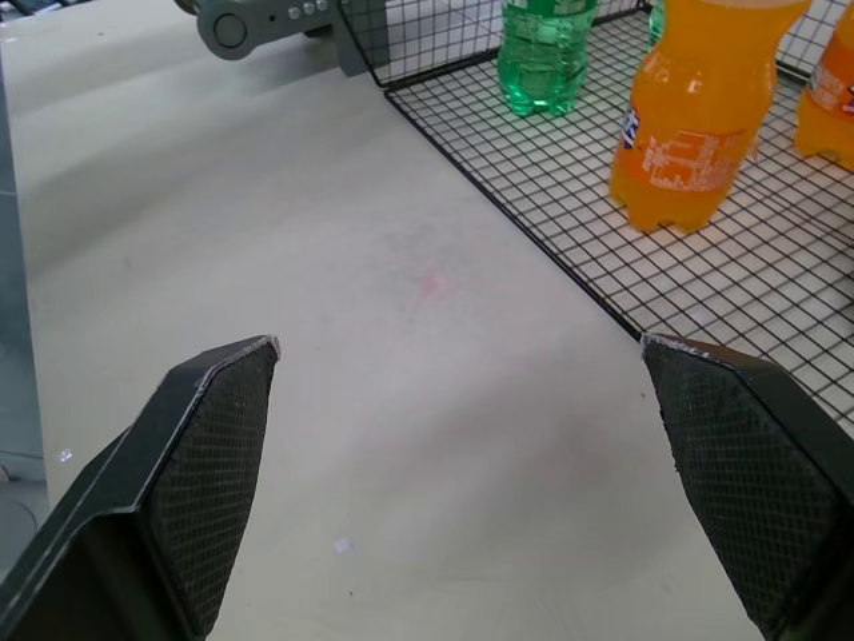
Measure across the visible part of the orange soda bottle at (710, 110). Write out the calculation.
True size ≈ 6.0 cm
Endpoints: (634, 81), (758, 128)
Size in the image = √((758 − 634)² + (128 − 81)²) = 133 px
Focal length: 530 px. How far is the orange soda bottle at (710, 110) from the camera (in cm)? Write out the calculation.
Depth = focal length × true size ÷ size in the image = 530 × 6.0 ÷ 133 = 23.9 cm
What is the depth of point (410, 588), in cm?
18.1
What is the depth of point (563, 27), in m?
0.328
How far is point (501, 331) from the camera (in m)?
0.252
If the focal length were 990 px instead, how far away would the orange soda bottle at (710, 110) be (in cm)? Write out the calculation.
Depth = focal length × true size ÷ size in the image = 990 × 6.0 ÷ 133 = 44.7 cm
